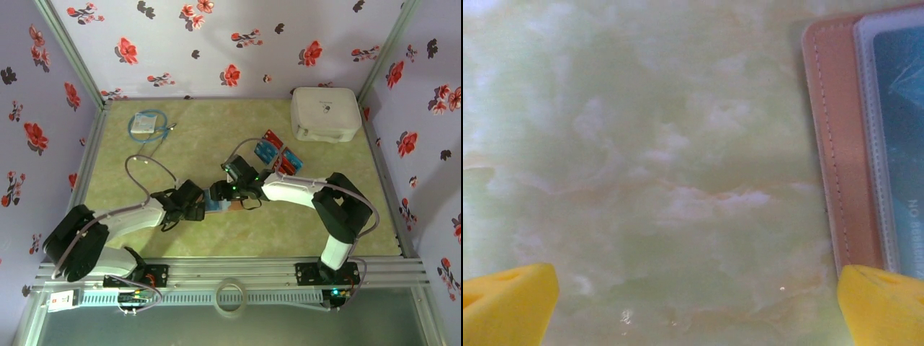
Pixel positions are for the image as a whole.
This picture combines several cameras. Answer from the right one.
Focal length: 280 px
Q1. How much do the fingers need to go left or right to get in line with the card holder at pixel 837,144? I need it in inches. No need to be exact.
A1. Roughly 2 in right.

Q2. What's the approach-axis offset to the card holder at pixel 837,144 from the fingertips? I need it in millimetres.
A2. 24 mm ahead.

